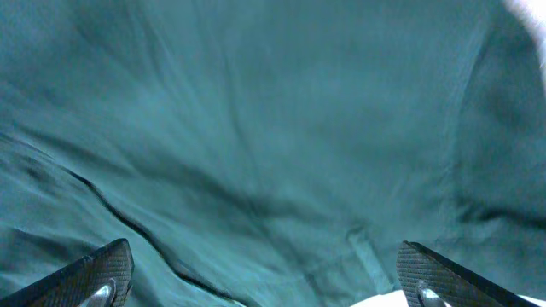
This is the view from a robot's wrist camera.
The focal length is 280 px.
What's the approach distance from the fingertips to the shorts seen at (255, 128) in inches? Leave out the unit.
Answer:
3.2
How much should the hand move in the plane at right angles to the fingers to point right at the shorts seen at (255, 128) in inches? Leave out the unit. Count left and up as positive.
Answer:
(0.4, 0.6)
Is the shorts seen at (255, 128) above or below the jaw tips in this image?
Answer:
above
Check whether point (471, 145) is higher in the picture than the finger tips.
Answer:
yes
